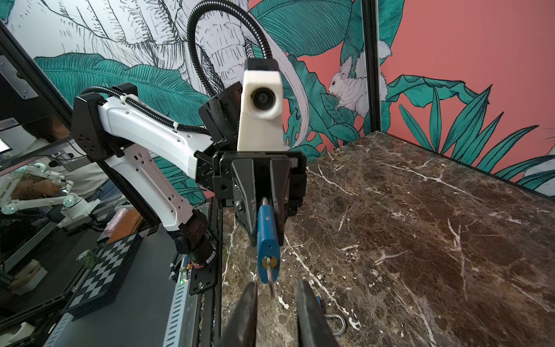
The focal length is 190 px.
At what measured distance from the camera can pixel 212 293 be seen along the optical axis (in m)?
0.468

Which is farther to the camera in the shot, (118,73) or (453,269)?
(118,73)

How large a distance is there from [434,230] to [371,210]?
0.131m

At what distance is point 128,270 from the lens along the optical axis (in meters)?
0.622

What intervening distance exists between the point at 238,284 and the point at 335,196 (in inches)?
13.97

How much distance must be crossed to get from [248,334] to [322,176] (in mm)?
657

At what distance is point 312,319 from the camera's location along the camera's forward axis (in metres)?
0.065

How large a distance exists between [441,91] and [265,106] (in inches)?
25.25

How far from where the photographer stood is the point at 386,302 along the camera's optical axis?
0.344 metres

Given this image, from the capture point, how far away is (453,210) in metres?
0.436

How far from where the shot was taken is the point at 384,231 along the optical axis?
1.479 feet

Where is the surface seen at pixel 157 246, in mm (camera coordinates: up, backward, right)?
(-218, -678, -411)

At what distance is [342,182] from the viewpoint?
639mm

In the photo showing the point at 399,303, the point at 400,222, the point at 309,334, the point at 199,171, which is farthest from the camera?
the point at 400,222

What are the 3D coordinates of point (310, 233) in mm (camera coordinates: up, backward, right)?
(-134, -515, 95)

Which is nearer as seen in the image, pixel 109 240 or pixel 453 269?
pixel 453 269

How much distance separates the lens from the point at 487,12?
409mm

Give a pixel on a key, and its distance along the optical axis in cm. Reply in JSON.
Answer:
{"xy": [270, 279], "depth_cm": 12.8}
